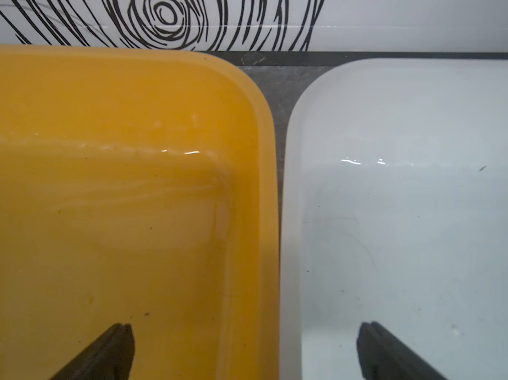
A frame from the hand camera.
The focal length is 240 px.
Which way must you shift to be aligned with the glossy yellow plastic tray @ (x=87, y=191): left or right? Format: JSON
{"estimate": "left"}
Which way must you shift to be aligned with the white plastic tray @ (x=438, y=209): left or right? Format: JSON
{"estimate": "right"}
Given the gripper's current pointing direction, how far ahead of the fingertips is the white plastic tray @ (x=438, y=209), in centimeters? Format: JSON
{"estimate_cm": 8.4}
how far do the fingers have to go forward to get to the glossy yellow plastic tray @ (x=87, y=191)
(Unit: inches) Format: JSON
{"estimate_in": 3.9}
